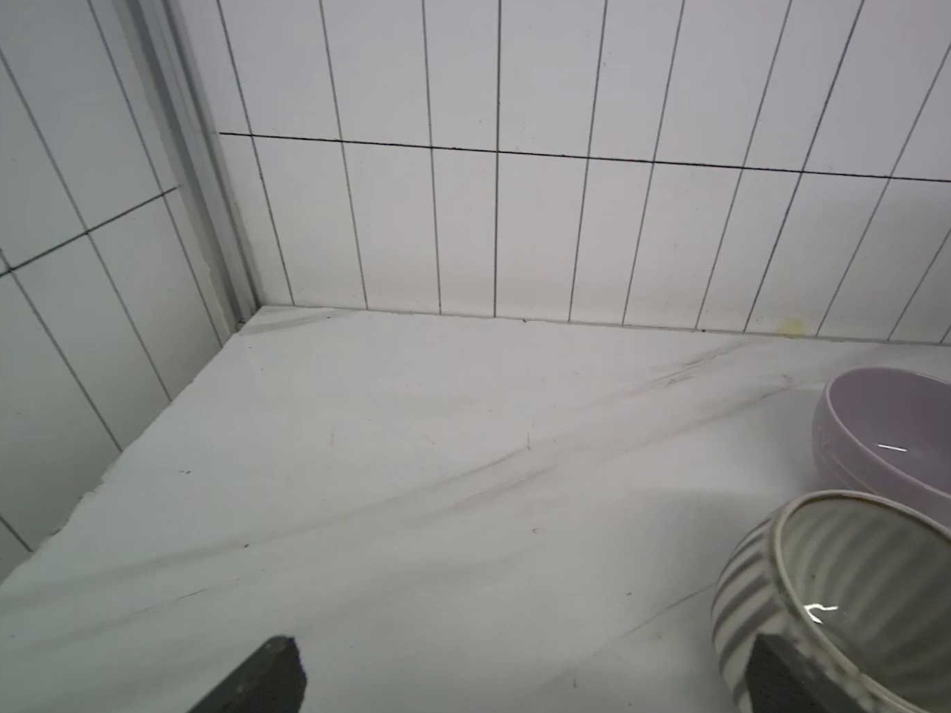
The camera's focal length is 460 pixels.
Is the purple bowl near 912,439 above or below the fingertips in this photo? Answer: above
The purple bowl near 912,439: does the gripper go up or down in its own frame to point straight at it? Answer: down
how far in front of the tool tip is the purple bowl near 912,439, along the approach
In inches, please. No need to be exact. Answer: 7 inches
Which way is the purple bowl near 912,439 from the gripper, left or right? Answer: right
